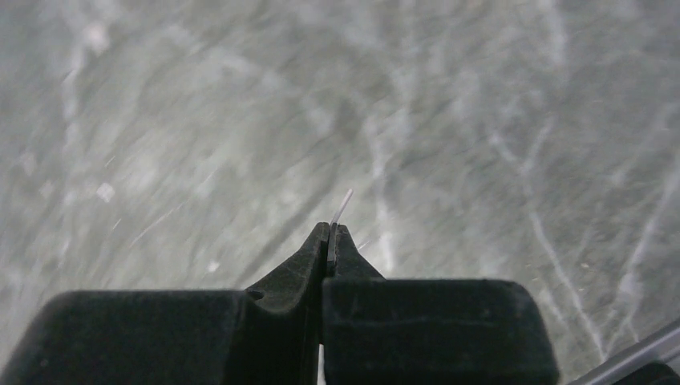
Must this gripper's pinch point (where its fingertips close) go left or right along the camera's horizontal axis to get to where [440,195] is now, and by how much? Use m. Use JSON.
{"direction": "right", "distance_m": 0.053}

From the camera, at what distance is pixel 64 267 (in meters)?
0.199

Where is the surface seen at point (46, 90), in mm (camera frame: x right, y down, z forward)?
(-142, -48, 163)

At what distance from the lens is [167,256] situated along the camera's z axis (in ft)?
0.633

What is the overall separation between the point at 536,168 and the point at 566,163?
1.4 cm

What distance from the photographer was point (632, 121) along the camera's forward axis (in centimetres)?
15.8

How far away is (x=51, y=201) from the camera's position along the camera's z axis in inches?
7.25

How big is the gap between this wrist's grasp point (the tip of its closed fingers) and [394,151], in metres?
0.050

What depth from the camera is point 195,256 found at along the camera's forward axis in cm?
19.2

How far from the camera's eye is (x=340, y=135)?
0.165 meters

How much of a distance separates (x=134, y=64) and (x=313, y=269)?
0.443ft

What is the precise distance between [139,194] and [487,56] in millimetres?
182

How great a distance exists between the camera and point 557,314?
19.6 cm

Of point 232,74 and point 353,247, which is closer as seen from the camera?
point 353,247

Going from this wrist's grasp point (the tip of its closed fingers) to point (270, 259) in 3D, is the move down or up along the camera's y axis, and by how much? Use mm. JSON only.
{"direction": "down", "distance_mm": 19}

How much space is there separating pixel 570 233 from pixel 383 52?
13.2 cm

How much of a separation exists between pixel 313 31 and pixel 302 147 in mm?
52

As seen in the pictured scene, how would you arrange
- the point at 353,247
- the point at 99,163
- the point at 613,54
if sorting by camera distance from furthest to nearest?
the point at 99,163 > the point at 613,54 > the point at 353,247

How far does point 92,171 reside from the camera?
177 millimetres

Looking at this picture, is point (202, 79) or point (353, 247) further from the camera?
point (202, 79)

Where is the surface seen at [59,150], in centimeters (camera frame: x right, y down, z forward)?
(-14.5, -2.0, 17.4)

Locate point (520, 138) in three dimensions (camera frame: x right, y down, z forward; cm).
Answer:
(8.2, -2.5, 16.2)

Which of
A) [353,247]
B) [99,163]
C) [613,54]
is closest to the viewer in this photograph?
[353,247]

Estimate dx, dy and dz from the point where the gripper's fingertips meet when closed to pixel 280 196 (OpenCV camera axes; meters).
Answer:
(-0.028, -0.016, 0.028)

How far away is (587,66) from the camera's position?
0.151 m

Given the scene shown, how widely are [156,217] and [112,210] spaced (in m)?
0.024

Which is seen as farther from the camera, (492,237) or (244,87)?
(492,237)
